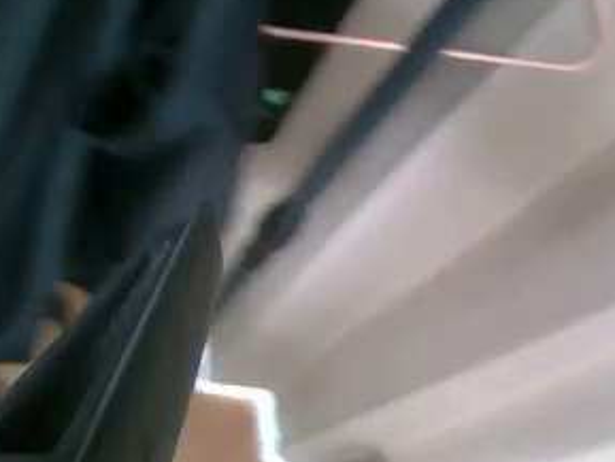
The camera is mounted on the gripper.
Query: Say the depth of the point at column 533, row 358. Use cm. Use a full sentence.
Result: The point at column 533, row 358 has a depth from the camera of 73.6 cm.
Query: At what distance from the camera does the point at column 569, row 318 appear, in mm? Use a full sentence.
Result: Along the camera's viewing axis, the point at column 569, row 318 is 665 mm out.
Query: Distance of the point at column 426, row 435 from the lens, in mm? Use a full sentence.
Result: The range from the camera to the point at column 426, row 435 is 1046 mm.
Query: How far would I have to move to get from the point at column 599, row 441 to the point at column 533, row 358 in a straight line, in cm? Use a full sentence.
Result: The real-world distance between the point at column 599, row 441 and the point at column 533, row 358 is approximately 13.0 cm.
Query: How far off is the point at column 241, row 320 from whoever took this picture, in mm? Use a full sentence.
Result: From the lens, the point at column 241, row 320 is about 1116 mm away.
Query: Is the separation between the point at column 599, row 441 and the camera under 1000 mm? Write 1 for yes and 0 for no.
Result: 1
